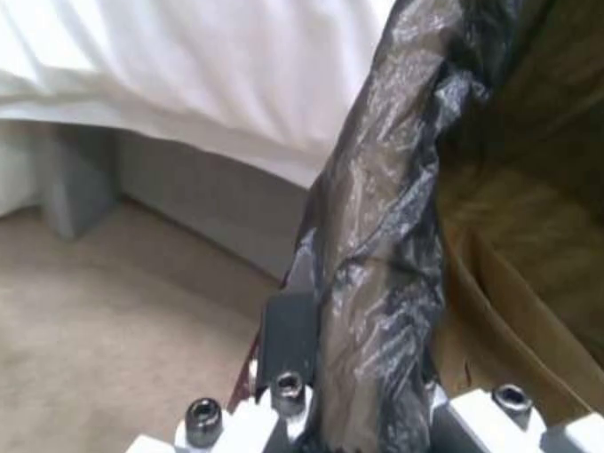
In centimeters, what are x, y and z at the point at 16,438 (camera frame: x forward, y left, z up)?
(46.0, 32.1, -17.8)

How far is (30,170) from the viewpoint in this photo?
64.0 centimetres

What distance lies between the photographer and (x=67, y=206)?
2.131 ft

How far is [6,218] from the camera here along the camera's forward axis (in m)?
0.667

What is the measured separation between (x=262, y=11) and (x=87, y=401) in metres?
0.397

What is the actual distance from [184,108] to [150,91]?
0.132ft

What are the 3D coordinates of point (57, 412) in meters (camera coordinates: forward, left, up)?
(0.491, 0.291, -0.166)

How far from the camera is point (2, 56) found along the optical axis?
0.455 meters

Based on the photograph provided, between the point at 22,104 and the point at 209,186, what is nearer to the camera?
the point at 22,104

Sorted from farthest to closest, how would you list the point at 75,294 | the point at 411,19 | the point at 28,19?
1. the point at 75,294
2. the point at 28,19
3. the point at 411,19

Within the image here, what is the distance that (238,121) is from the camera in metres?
0.436

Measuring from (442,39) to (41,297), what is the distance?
624mm

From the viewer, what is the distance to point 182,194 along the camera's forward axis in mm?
702

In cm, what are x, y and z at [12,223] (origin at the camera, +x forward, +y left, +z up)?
(66.4, 45.6, 0.4)

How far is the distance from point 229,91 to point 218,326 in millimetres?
298

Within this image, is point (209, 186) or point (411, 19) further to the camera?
point (209, 186)

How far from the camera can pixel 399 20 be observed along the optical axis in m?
0.133

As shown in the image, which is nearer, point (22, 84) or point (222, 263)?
point (22, 84)

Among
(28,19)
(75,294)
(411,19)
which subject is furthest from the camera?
(75,294)

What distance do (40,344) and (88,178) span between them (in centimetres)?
21.4

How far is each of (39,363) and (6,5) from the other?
31.2cm

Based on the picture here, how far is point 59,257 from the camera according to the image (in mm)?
643

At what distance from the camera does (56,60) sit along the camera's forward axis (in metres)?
0.462
